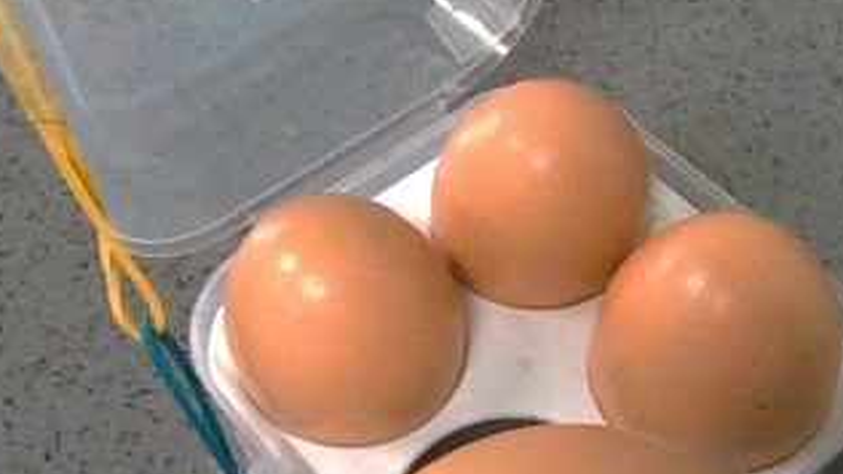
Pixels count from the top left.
Edge to edge, the topmost egg at (541,191) spans 3.9 cm.
The camera's distance to the topmost egg at (541,191) comes out to 18.5 cm.
